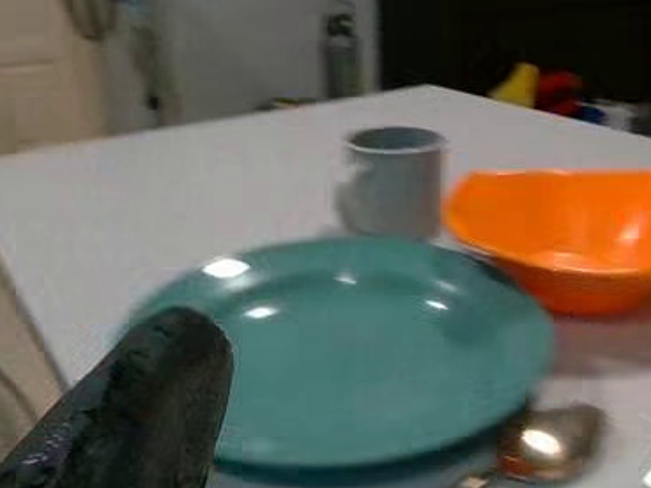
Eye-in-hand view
- the teal plate at x=351, y=345 or the orange bowl at x=589, y=234 in front: teal plate
- nearer the camera, the spot at pixel x=563, y=290 or the spot at pixel x=584, y=195: spot at pixel x=563, y=290
- the grey cup at x=391, y=177 distance from viewpoint (m): 0.522
- relative depth the spot at pixel x=637, y=294 wrt the spot at pixel x=57, y=467 (m): 0.344
- distance to the spot at pixel x=515, y=289 minus distance to the spot at pixel x=635, y=476 (m): 0.114
